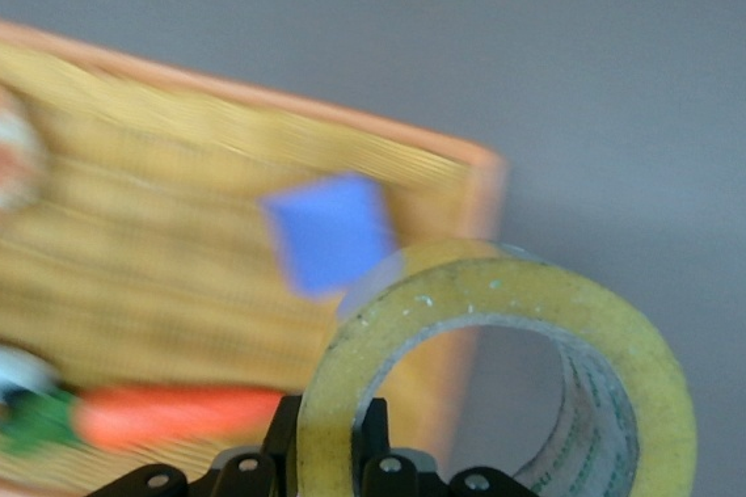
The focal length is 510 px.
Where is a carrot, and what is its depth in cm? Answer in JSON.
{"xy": [116, 418], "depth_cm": 34.2}
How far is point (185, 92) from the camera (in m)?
0.284
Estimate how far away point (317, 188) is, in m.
0.286
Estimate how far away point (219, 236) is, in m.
0.355
